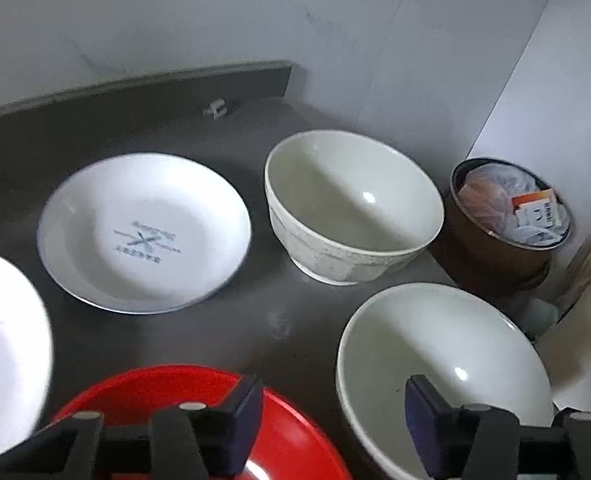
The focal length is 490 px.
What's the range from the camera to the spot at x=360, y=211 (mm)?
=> 487
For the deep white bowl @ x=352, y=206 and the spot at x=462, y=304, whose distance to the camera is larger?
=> deep white bowl @ x=352, y=206
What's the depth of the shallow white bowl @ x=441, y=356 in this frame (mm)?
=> 359
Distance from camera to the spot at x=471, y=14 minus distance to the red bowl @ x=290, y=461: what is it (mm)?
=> 471
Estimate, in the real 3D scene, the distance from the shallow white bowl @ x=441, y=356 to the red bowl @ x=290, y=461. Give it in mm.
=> 160
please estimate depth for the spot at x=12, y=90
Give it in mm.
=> 432
